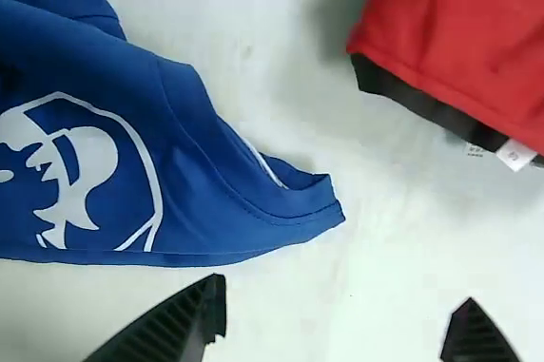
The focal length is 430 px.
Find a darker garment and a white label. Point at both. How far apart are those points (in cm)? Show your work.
Darker garment: pixel (411, 100), depth: about 19.7 cm
White label: pixel (511, 153), depth: about 20.3 cm
Gap across the image: about 5.4 cm
Depth gap = 20.3 - 19.7 = 0.6 cm
Straight-line distance = sqrt(gap across the image^2 + depth gap^2) = sqrt(5.4^2 + 0.6^2) = 5.4 cm
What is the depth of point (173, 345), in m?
0.100
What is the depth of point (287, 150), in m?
0.242
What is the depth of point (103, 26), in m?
0.215
